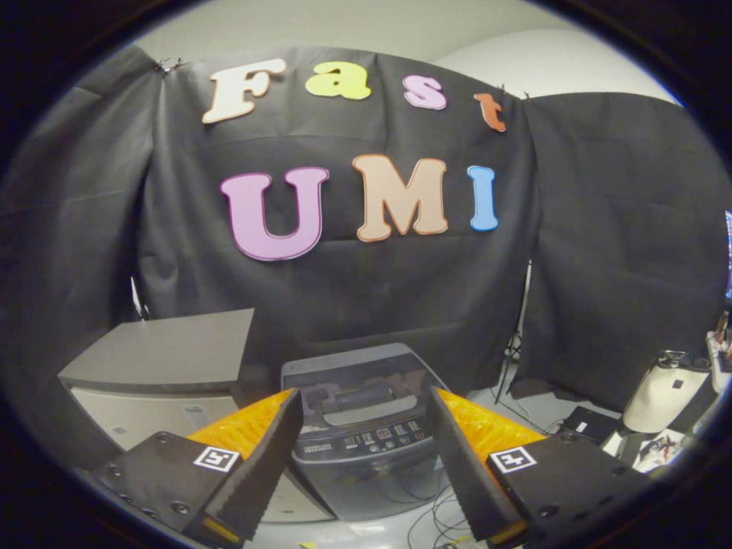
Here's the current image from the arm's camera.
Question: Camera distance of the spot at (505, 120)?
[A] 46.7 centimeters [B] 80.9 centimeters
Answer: B

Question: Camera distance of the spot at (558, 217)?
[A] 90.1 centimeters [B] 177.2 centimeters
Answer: A

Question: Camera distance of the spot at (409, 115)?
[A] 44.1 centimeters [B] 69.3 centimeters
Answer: B

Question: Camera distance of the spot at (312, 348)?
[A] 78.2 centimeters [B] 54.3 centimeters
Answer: A

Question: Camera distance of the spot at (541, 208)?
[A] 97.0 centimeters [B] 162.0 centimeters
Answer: A

